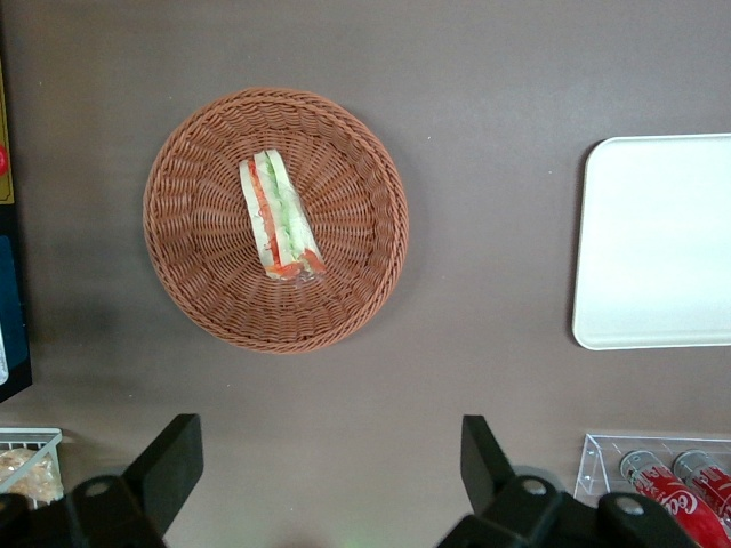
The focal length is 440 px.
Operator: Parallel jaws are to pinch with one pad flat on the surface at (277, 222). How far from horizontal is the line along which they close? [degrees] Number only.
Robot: 48
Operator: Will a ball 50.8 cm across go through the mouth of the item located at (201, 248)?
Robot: No.
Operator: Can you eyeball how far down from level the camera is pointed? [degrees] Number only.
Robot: 77
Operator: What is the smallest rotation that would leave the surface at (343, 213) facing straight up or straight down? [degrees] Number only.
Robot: 4
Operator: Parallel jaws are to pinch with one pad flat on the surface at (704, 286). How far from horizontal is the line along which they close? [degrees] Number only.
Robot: 90
